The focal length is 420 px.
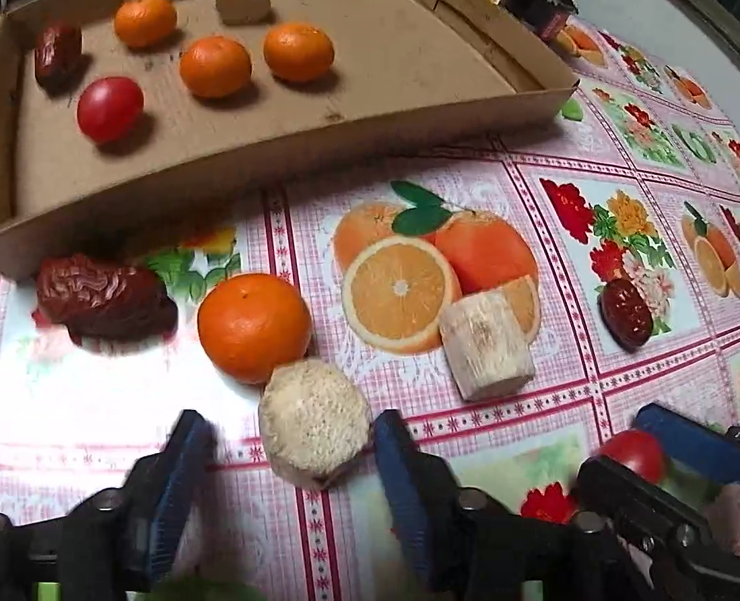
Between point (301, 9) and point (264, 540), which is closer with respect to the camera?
point (264, 540)

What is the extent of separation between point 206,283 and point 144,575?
10.1 centimetres

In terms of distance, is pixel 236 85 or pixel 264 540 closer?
pixel 264 540

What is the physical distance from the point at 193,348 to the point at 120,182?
0.059m

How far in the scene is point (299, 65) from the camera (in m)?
0.170

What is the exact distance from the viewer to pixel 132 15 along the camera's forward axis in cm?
15.6

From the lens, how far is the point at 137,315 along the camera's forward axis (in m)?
0.114

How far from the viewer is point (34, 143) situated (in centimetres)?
14.2

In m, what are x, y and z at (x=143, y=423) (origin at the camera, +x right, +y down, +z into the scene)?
(-0.070, 0.039, 0.112)

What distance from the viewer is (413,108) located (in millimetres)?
147

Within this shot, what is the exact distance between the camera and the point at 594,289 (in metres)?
0.178

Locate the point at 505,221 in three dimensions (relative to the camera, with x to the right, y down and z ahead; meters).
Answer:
(0.063, -0.036, 0.181)

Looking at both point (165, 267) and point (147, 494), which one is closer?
point (147, 494)

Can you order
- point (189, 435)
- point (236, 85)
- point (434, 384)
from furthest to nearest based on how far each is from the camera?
point (236, 85) > point (434, 384) > point (189, 435)

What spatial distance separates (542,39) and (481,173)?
204mm

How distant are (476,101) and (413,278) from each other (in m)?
0.084

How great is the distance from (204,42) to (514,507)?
0.742 ft

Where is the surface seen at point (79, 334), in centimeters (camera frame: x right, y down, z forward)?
(-9.9, 1.2, 11.7)

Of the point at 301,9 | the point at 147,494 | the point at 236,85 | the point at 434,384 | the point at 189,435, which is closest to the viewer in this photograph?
the point at 147,494

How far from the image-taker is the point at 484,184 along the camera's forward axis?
189 mm

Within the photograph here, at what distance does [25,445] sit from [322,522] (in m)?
0.102

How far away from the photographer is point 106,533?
57 mm

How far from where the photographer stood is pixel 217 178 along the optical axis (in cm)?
13.1
